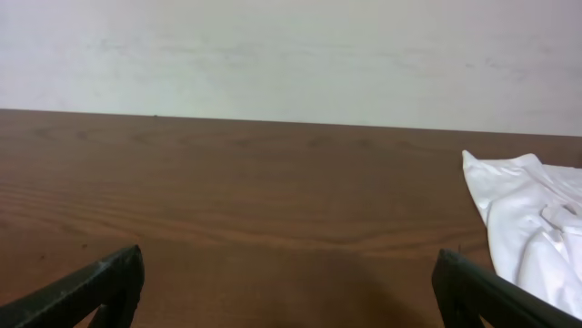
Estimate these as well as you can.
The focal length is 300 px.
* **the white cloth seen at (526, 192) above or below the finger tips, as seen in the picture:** above
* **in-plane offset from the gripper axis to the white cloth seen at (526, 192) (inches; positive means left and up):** (-12.5, -5.1)
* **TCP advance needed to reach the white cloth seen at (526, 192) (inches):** 10.7
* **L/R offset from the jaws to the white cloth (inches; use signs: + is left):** -12.5
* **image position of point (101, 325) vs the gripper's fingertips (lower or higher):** lower
